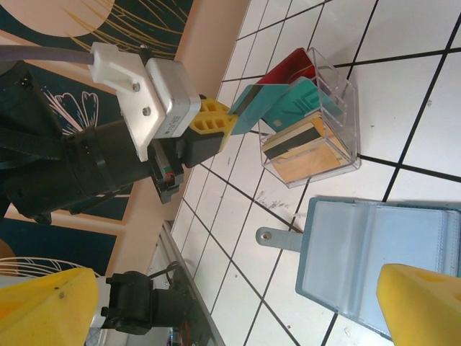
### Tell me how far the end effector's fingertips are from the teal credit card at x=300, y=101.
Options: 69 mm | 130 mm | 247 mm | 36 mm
247 mm

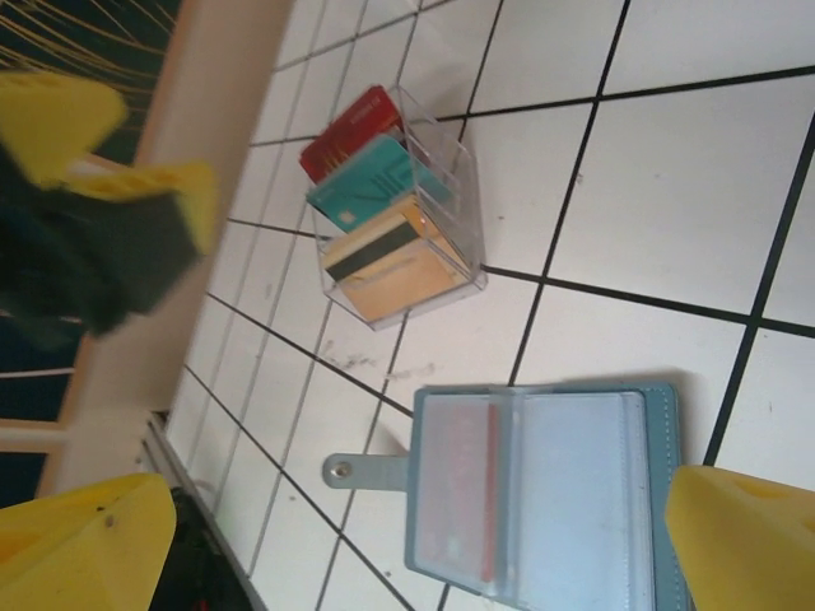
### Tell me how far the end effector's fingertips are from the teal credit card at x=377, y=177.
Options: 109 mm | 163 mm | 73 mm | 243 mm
243 mm

